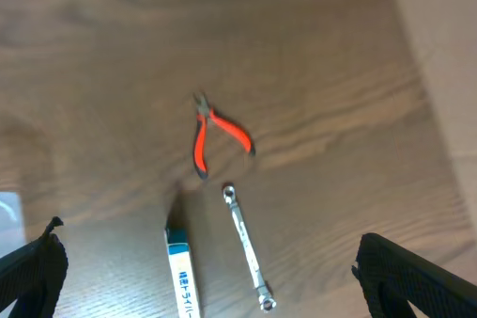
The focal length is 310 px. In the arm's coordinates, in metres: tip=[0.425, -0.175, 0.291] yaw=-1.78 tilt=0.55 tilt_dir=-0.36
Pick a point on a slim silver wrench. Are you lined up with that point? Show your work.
Slim silver wrench: at (266, 300)
Spot straight below the gripper: (187, 199)
Gap right in the picture ≈ 0.103 m
Gap up in the picture ≈ -0.126 m
Picture right, in the arm's axes = (cos(yaw), sin(yaw)) = (cos(-1.78), sin(-1.78)) = (-0.208, -0.978)
Picture up, in the arm's axes = (-sin(yaw), cos(yaw)) = (0.978, -0.208)
Move = gap right × picture right + gap up × picture up = 0.103 × (-0.208, -0.978) + (-0.126) × (0.978, -0.208) = (-0.145, -0.075) m
Goal = tip + move = (0.425, -0.175) + (-0.145, -0.075) = (0.280, -0.250) m
Distance to move = √((-0.145)² + (-0.075)²) = 0.163 m
Lined up (within 0.02 m)? 0.163 ≥ 0.02, so no
